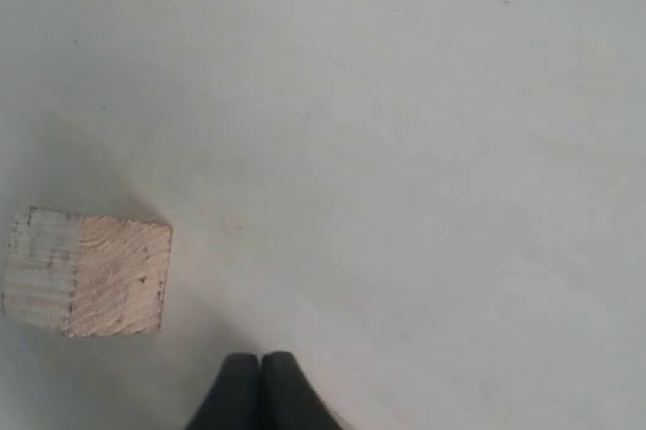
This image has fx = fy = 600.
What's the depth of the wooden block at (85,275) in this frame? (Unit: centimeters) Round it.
Depth: 24 centimeters.
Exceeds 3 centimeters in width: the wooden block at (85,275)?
Yes.
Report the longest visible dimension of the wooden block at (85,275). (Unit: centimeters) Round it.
Roughly 7 centimeters.
